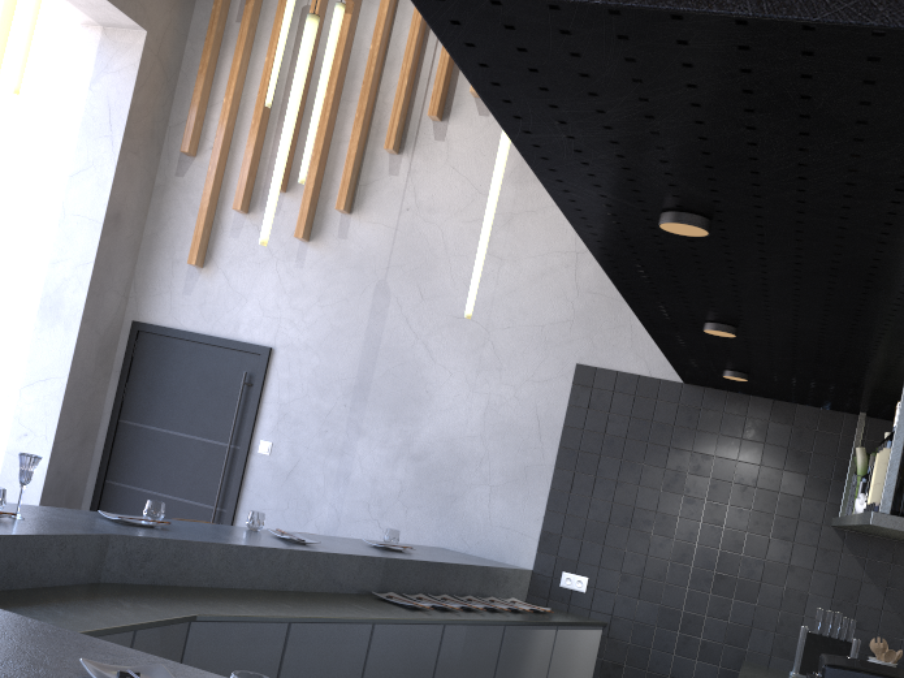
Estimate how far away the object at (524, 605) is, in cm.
618.9
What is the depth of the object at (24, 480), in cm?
407.7
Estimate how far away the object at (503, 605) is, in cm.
602.4
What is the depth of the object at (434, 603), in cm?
549.8
